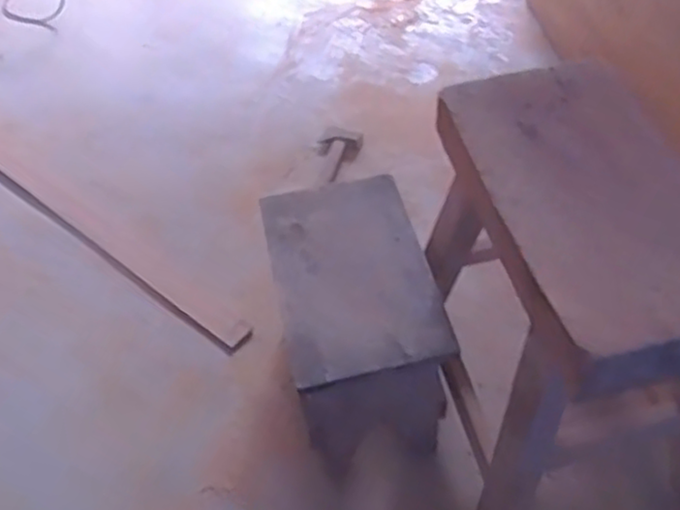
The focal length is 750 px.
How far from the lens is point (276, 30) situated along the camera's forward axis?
6.944 feet

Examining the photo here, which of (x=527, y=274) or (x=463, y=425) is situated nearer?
(x=527, y=274)

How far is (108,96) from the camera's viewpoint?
6.774 ft

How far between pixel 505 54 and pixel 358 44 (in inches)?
16.14

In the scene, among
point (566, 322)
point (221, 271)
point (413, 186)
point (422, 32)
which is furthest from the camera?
point (422, 32)

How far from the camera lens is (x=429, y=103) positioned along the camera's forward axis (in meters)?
1.74

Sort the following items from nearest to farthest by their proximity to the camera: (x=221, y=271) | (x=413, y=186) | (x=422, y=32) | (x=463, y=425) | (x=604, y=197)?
(x=604, y=197) < (x=463, y=425) < (x=221, y=271) < (x=413, y=186) < (x=422, y=32)

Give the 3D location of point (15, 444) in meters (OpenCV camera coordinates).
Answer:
(-0.562, 0.328, 1.324)

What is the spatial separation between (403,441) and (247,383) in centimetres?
29.4

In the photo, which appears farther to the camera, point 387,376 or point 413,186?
point 413,186

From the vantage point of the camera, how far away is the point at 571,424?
94.1 cm

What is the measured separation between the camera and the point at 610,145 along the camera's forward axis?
95.5 cm

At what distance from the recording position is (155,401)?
1321 millimetres

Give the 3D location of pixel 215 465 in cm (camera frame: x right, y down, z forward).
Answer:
(-19.7, 33.4, 120.2)

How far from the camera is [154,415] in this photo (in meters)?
1.30

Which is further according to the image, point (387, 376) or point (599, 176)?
point (387, 376)

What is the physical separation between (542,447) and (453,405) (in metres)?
0.19

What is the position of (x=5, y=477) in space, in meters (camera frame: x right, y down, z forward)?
(-0.558, 0.371, 1.279)

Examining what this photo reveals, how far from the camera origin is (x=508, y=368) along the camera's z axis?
1.30 m

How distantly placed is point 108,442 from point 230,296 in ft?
1.05

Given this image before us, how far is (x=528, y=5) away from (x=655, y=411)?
1.45 metres

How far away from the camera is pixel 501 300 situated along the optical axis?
50.32 inches

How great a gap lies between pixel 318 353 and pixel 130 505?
0.46m
